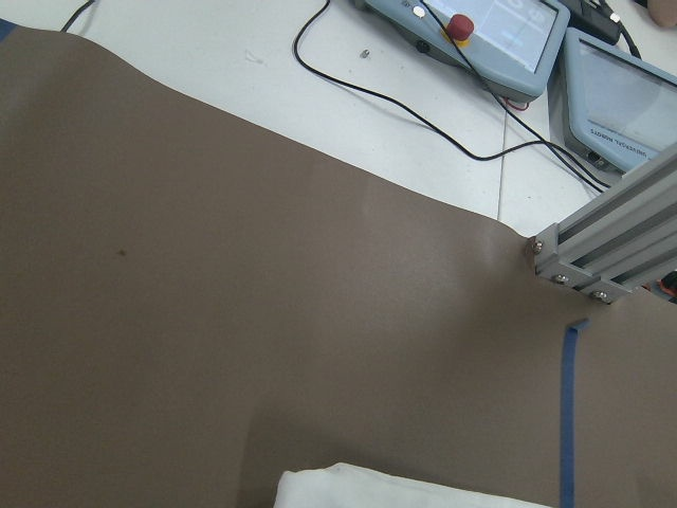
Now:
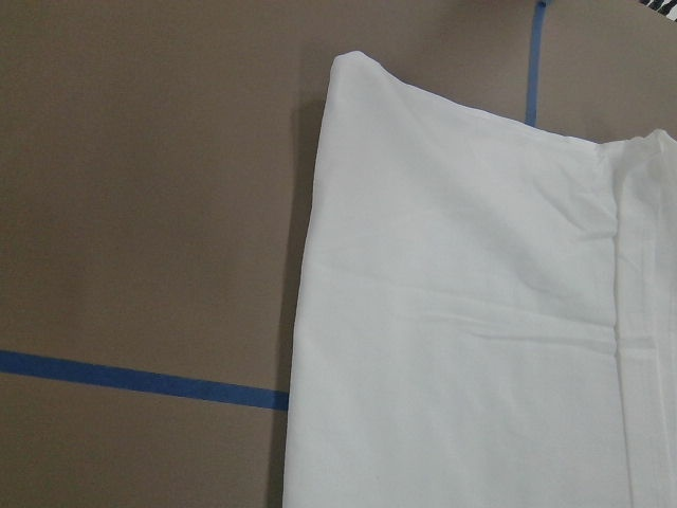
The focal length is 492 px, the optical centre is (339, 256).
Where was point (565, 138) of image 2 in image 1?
out of view
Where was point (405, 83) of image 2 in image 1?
[389, 465]
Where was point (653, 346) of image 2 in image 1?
out of view
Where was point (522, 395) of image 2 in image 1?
out of view
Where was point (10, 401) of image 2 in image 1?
out of view
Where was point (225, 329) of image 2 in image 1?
out of view
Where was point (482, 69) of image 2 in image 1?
[498, 430]
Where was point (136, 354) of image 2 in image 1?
out of view
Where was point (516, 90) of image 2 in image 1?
[545, 457]
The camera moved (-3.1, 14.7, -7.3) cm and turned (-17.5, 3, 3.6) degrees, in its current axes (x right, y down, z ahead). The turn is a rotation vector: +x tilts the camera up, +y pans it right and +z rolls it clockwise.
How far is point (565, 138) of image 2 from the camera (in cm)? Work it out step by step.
Same point in image 1: out of view, so can't triangulate
Depth ≈ 38.6 cm
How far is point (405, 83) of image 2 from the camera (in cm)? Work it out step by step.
Same point in image 1: (389, 465)
Lens distortion: small
With the camera's turn undone = (389, 465) rotated by (17.5, -3, -3.6) degrees = (368, 301)
Parallax in y = 301 − 83 = 218 px
Pixels from centre = 301 − 256 = 45 px
Depth = (focal length × move down − pixels from centre × move ahead) / parallax = (492 × 14.7 − 45 × (-7.3)) / 218 = (7232.4 − (-328.5)) / 218 = 7560.9 / 218 = 34.7 cm
